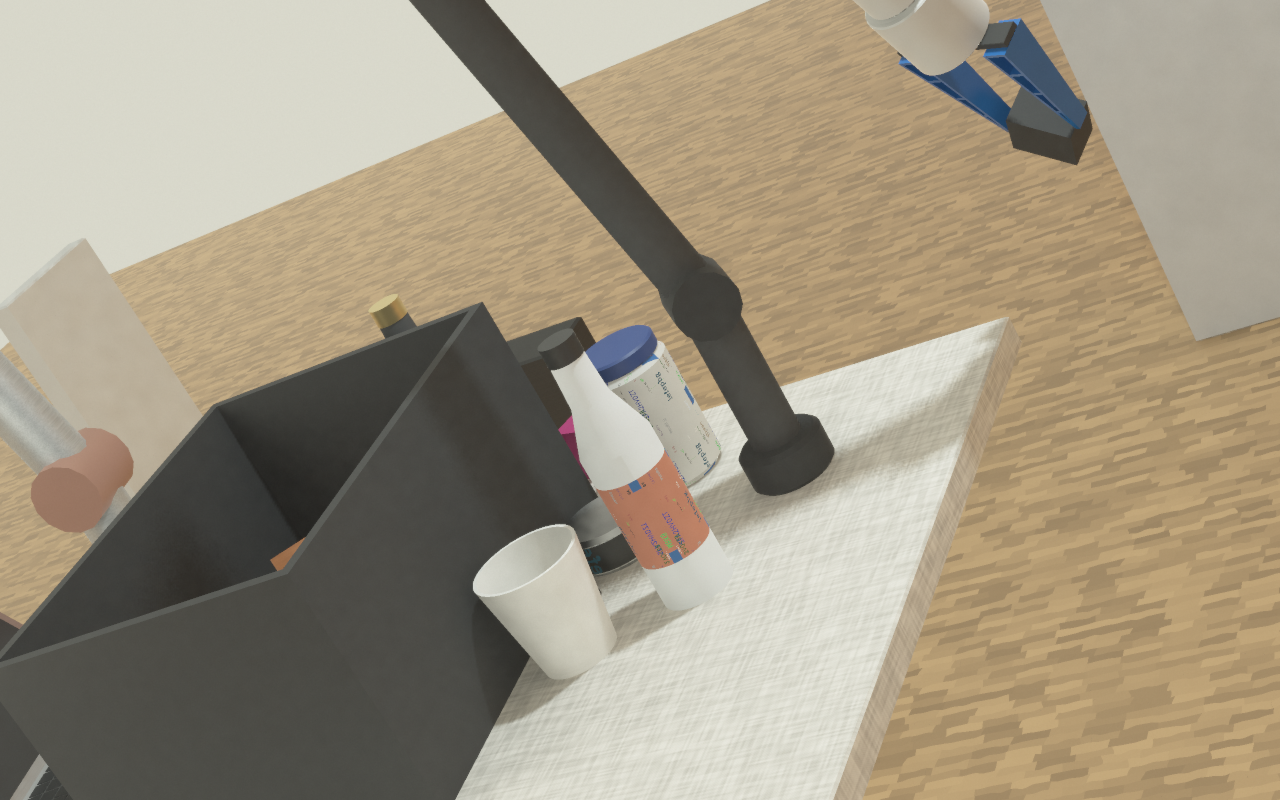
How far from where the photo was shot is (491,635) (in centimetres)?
167.2

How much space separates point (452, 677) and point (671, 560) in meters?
0.19

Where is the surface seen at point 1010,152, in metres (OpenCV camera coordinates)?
(0.734, -0.491, 4.283)

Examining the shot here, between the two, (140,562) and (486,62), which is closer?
(486,62)

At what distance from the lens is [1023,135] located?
1.71 metres

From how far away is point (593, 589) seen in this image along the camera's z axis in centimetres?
163.9

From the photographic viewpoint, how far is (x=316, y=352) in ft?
18.12

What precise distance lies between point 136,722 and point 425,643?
22.2 cm

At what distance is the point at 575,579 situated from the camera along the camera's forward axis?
161.8cm

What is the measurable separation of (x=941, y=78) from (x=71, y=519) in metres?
1.00

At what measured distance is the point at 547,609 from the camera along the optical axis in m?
1.61

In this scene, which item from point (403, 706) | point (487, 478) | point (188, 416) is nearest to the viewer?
point (403, 706)

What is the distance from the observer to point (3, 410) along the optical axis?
211.8cm

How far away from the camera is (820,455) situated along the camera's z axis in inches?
68.09

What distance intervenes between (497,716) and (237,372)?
4.21 meters

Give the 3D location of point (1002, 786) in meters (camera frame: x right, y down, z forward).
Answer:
(0.419, 0.446, 2.496)

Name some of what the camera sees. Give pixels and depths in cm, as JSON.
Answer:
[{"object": "bottle", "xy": [638, 482], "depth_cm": 160.4}]

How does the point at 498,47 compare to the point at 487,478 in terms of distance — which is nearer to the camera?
the point at 498,47
